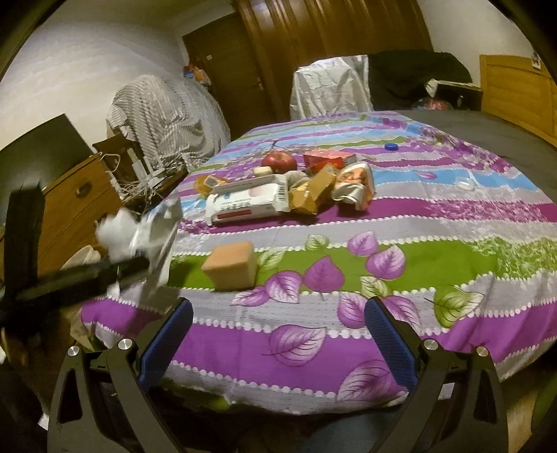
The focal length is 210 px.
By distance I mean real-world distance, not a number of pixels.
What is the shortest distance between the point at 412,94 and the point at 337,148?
1.40 metres

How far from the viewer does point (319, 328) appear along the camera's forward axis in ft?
0.50

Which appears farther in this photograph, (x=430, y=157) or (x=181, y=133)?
(x=181, y=133)

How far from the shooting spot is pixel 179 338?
9.2 centimetres

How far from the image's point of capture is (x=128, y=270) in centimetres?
15.3

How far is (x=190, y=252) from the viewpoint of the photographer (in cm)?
29.2

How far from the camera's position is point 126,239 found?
0.18 metres

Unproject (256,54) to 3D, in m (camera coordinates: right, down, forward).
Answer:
(-0.220, -1.864, 1.578)

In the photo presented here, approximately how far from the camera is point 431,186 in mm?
288

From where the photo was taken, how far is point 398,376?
65mm

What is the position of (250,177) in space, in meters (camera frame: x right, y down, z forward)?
(-0.068, -0.148, 0.510)

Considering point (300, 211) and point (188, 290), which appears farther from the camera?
point (300, 211)

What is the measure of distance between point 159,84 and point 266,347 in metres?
1.90

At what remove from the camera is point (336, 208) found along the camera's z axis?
293 mm

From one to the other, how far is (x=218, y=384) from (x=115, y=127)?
1.85 meters

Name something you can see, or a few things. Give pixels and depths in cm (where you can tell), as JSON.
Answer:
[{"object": "tan sponge block", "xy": [232, 265], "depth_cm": 19.3}, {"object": "torn yellow carton", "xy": [313, 192], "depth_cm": 28.4}, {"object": "wooden dresser", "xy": [77, 206]}, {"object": "white packet", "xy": [247, 202], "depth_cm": 30.6}, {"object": "red apple", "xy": [279, 162], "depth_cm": 41.2}, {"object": "red box", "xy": [326, 156]}]

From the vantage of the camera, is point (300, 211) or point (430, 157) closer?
point (300, 211)

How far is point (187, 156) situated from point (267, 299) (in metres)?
1.48
